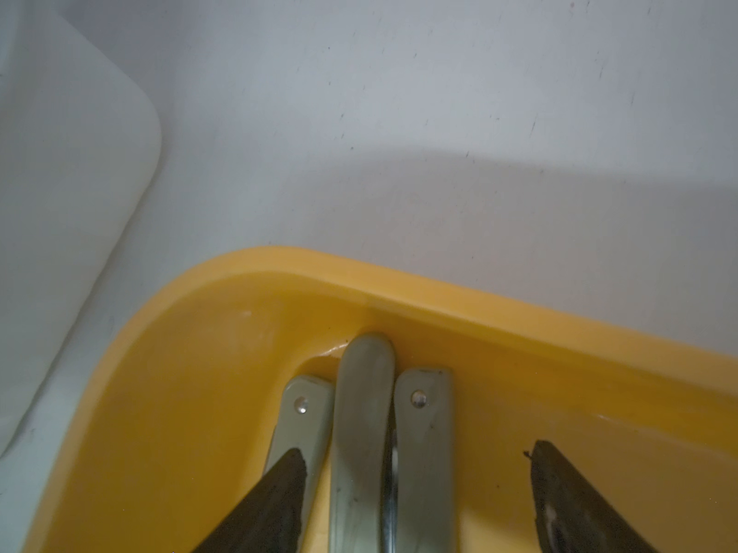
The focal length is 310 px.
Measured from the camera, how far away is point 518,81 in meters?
0.13

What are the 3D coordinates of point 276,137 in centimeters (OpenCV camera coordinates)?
(-4.7, -6.6, 16.3)

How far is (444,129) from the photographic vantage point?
0.14m

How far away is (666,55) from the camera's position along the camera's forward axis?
11.9cm

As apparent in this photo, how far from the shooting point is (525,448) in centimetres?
10.3

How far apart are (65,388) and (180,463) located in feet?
0.38

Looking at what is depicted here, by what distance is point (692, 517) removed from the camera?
88 mm

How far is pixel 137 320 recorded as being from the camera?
0.262 feet

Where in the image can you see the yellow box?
(460, 297)

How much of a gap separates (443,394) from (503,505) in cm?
4.0

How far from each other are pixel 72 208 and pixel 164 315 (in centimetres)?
11.6

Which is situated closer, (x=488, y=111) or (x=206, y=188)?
(x=488, y=111)

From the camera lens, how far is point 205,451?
10.5 centimetres

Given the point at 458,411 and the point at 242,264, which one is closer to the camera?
the point at 242,264

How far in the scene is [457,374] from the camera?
0.370ft

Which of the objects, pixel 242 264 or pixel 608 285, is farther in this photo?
pixel 608 285

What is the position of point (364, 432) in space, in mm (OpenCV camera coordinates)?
(-1, 50, 105)
